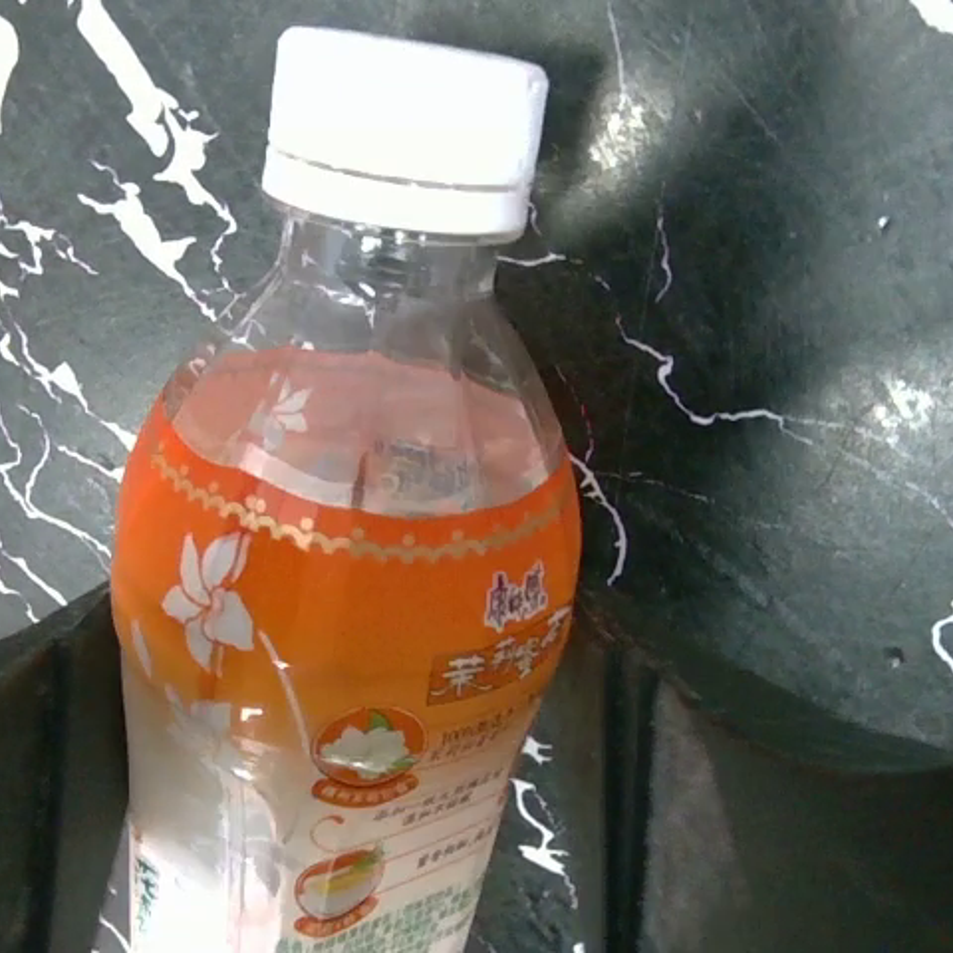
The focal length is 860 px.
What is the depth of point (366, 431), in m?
0.099
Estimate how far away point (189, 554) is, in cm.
9.8
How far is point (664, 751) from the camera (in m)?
0.082
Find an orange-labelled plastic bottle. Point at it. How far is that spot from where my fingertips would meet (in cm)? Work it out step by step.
Where the fingertips would meet: pixel (350, 585), depth ≈ 14.9 cm
Orange-labelled plastic bottle: pixel (350, 578), depth ≈ 9.4 cm
Forward = object depth - fingertip depth = 9.4 - 14.9 = -5.5 cm
Right of the fingertips ≈ 0.3 cm
Down from the fingertips ≈ -0.7 cm
Distance = √(forward² + right² + down²) = √((-5.5)² + 0.3² + (-0.7)²) = 5.6 cm
